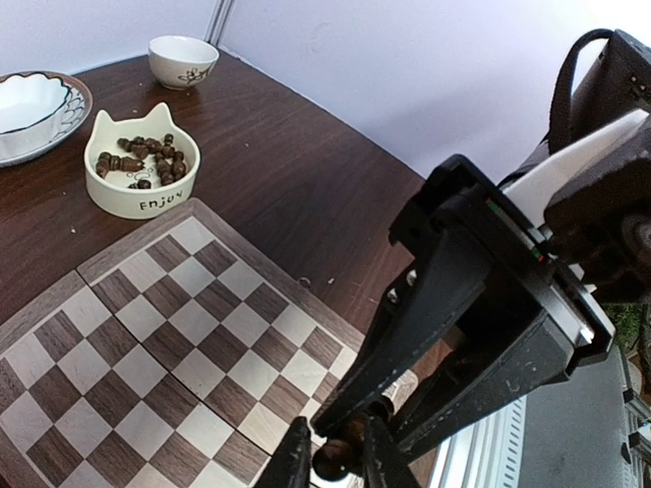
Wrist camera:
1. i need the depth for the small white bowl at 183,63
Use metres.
0.412 m
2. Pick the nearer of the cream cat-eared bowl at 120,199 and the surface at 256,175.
the cream cat-eared bowl at 120,199
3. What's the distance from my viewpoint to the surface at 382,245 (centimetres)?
45.1 cm
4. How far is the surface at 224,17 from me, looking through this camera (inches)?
25.3 in
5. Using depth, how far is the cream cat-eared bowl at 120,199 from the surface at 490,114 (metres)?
0.619 m
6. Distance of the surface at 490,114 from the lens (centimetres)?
57.3 cm
